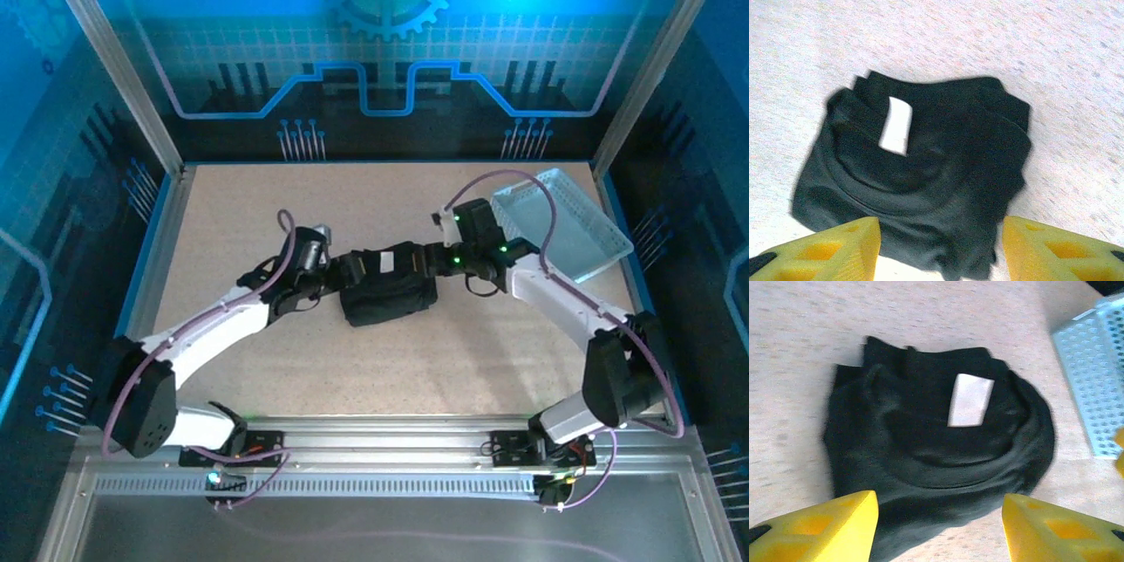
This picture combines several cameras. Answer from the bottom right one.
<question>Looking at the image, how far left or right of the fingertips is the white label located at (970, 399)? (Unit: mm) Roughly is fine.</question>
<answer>27 millimeters right</answer>
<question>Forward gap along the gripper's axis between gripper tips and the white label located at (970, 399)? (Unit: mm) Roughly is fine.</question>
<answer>around 122 millimeters</answer>
